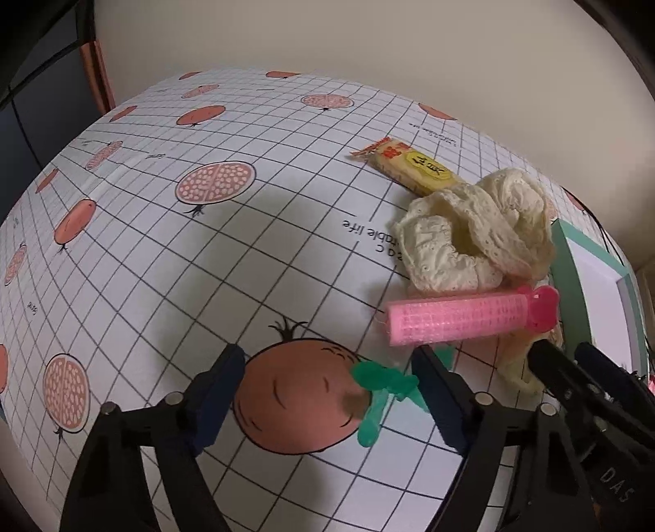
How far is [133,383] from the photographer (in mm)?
105

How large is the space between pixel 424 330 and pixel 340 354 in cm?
4.5

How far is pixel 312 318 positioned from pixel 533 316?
4.87 inches

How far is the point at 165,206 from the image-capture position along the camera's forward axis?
0.170m

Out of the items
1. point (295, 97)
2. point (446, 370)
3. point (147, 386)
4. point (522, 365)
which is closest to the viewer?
point (446, 370)

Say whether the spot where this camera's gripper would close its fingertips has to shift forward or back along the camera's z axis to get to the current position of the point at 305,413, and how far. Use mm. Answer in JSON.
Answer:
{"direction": "back", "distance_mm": 20}

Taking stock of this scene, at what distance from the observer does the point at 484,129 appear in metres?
0.292

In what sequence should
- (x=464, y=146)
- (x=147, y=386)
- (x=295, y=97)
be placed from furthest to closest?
1. (x=295, y=97)
2. (x=464, y=146)
3. (x=147, y=386)

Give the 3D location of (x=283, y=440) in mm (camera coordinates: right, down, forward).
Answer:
(-21, 77, 103)

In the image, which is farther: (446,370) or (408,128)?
(408,128)

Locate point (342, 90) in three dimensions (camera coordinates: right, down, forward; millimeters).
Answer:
(25, -300, 310)

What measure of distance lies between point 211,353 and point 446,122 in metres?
0.404

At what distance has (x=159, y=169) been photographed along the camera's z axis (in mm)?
195

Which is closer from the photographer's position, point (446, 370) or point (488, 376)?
point (446, 370)

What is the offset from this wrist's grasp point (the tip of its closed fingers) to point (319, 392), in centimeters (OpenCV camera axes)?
(-0.3, 2.1, -1.4)

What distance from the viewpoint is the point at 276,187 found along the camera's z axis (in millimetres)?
184

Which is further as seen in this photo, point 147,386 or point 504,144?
point 504,144

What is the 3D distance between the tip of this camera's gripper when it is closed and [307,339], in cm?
1.1

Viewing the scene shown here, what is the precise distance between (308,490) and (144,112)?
0.554 metres

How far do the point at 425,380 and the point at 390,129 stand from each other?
27.4 cm

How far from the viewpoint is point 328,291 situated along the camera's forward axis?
14.4cm

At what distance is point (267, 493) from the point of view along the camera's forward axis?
8.8 cm

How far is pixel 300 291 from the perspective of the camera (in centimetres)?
14.3

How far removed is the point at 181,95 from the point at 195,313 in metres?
0.456

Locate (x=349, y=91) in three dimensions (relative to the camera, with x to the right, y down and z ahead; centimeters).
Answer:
(3.7, -29.7, 31.0)

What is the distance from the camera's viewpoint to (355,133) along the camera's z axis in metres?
0.236

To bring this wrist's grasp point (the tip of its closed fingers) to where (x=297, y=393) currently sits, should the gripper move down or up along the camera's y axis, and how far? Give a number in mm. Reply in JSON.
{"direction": "down", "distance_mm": 21}
